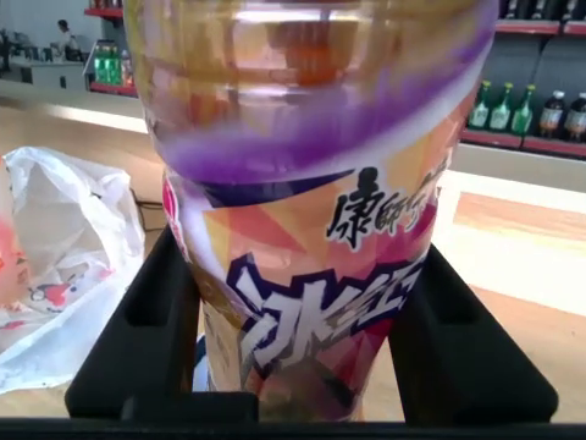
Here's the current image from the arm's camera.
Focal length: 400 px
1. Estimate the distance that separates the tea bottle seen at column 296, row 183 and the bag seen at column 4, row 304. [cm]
Approximately 48 centimeters.
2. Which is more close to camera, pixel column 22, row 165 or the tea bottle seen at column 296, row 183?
The tea bottle seen at column 296, row 183.
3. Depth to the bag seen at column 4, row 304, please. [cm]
Approximately 41 centimeters.
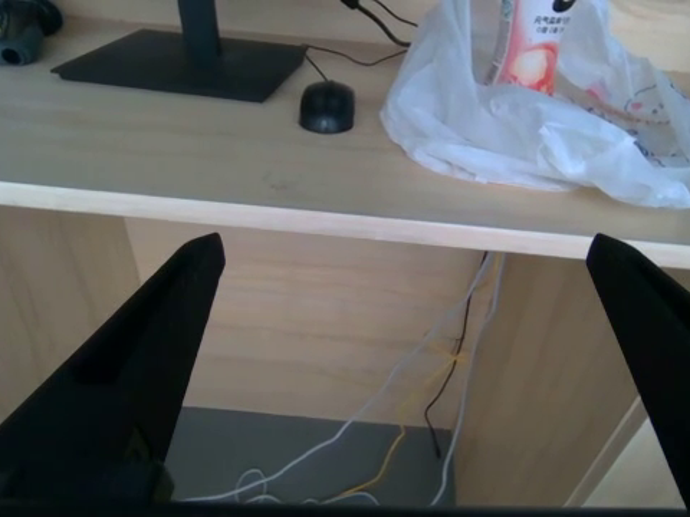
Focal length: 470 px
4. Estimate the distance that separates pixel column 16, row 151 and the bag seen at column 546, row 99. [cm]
Approximately 39 centimeters.
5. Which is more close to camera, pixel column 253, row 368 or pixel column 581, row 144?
Pixel column 581, row 144.
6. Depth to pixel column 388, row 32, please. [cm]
Approximately 64 centimeters.
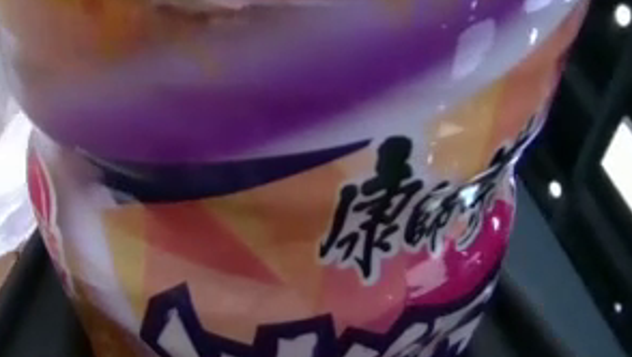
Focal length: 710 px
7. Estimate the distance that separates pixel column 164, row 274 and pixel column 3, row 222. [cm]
Approximately 32 centimeters.
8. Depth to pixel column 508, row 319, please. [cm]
Approximately 10 centimeters.
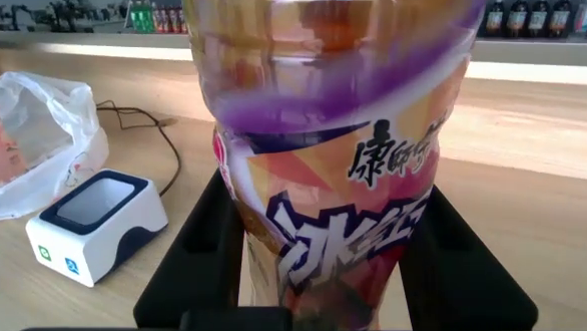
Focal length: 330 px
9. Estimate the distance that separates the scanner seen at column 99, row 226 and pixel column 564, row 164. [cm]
Approximately 58 centimeters.
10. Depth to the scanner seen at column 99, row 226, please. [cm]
Approximately 32 centimeters.
